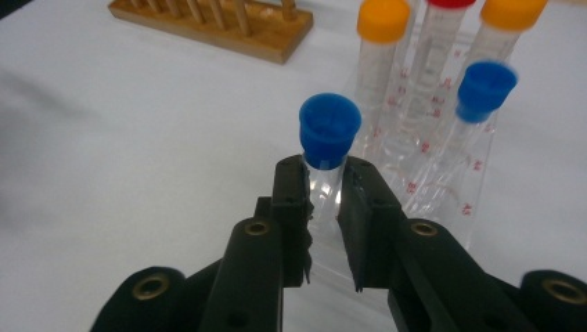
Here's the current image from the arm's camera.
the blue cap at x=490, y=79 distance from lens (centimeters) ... 10.3
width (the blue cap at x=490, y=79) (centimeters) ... 1.5
